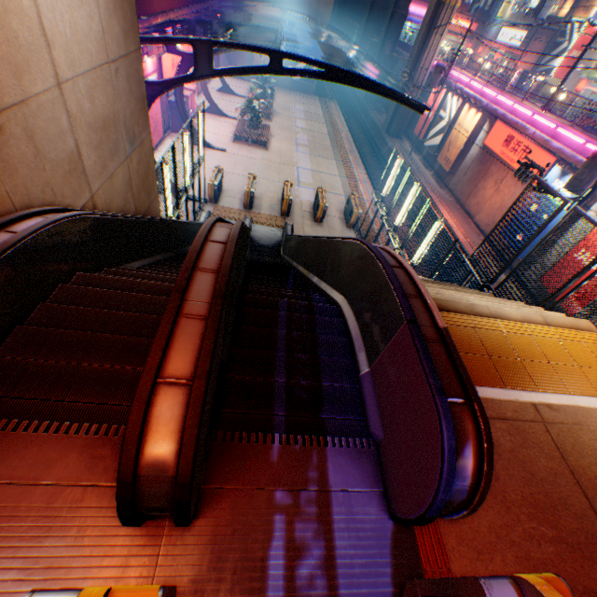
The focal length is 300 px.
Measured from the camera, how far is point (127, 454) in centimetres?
164

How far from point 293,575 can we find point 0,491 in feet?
6.84

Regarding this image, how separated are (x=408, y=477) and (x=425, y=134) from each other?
3490 centimetres

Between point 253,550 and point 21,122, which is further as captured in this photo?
point 21,122

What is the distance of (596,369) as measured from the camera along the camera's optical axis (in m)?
4.27

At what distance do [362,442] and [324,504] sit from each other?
0.65m

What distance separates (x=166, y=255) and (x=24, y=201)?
161 inches

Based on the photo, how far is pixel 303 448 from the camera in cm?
265

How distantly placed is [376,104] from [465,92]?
66.5 ft

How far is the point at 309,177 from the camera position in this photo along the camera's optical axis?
21.2 meters

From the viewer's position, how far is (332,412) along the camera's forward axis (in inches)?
116

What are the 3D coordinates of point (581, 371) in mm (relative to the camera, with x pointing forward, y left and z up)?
(4184, -3968, -1026)

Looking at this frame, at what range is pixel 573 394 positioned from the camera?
3.85 m

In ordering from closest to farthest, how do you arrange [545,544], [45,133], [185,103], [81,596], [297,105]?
[81,596], [545,544], [45,133], [185,103], [297,105]

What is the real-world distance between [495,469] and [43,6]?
22.5 feet

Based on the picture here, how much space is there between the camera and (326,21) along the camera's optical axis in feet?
109

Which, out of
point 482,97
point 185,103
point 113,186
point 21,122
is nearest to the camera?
point 21,122

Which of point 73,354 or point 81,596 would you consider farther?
point 73,354

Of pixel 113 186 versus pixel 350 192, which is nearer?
pixel 113 186

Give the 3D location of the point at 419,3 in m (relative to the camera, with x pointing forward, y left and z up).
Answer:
(48.44, -19.60, 47.91)

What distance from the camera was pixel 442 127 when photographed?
25984mm

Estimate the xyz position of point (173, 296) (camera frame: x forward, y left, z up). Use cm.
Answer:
(227, 95, 2)

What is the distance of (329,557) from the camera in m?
2.18
